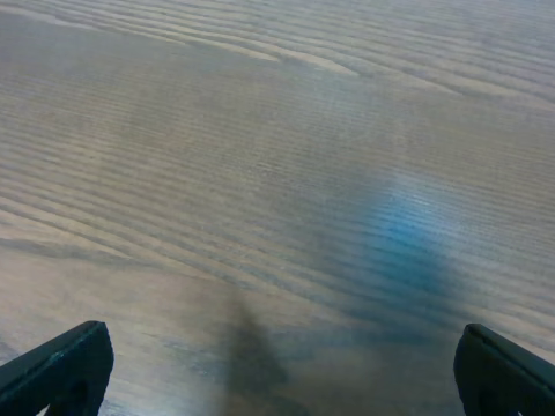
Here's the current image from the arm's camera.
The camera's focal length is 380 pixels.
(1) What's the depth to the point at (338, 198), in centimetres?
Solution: 22.5
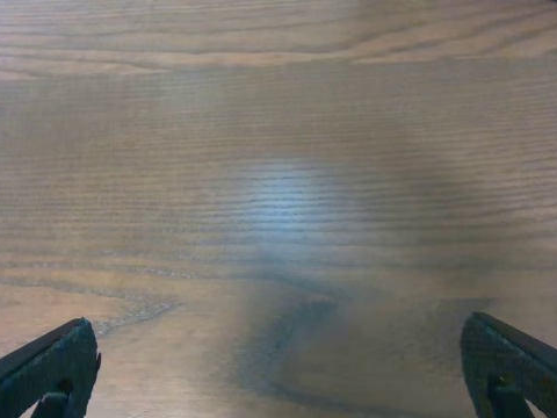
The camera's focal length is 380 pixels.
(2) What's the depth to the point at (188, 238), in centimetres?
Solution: 21.1
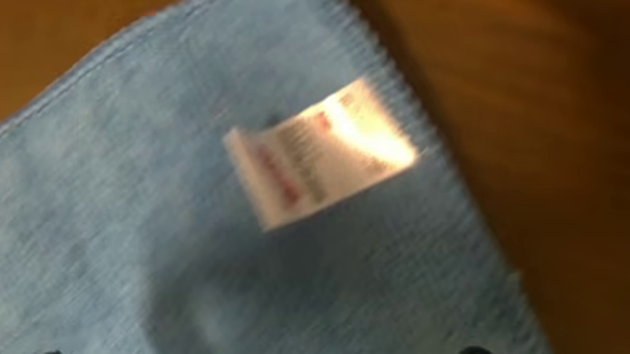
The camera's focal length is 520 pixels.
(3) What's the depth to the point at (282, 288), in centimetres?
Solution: 11.3
